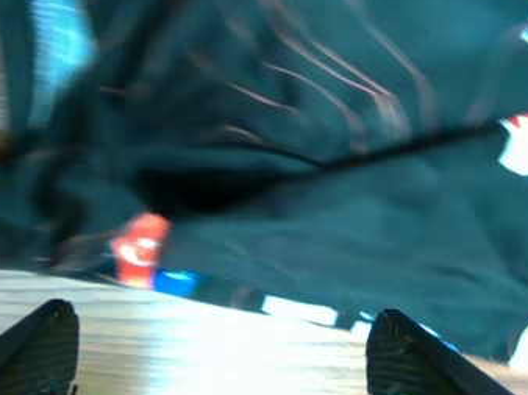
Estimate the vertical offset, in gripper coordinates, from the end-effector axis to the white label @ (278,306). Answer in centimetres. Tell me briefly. Shift 8.7 cm down.
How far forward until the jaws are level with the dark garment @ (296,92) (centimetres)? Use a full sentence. The axial distance from the jaws to the dark garment @ (296,92) is 8.6 cm.
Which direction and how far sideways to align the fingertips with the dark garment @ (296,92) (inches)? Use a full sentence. Laterally, the dark garment @ (296,92) lies away from the gripper tips by 0.9 in right.
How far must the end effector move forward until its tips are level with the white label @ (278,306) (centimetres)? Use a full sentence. The axial distance from the jaws to the white label @ (278,306) is 9.8 cm.
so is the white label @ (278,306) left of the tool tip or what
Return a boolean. false
